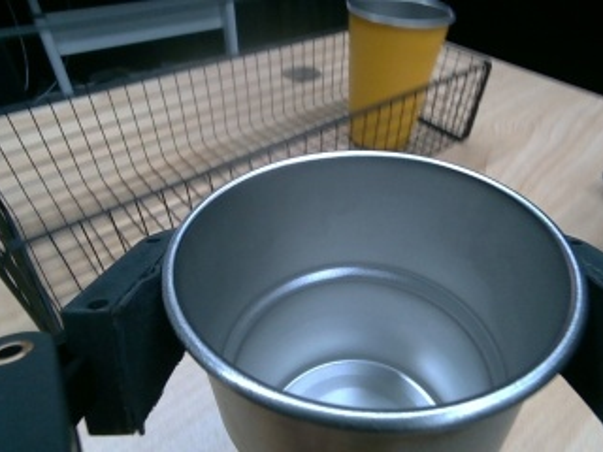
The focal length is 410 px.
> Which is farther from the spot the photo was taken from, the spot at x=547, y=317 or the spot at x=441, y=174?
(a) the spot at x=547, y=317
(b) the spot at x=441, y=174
(b)
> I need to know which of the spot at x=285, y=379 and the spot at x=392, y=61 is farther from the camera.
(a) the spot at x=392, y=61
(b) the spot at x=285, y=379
(a)
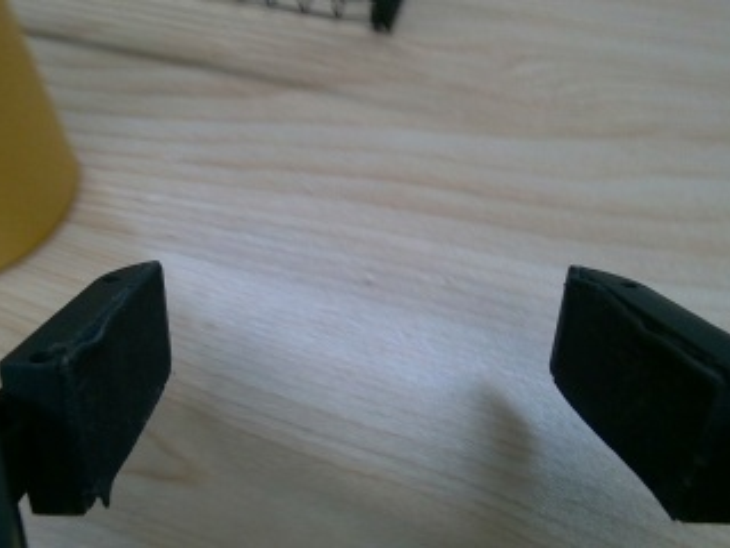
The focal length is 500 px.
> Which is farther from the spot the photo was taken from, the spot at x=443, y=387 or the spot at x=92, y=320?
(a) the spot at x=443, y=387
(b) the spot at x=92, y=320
(a)
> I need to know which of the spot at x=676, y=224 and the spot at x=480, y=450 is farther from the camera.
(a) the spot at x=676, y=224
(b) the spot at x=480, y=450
(a)
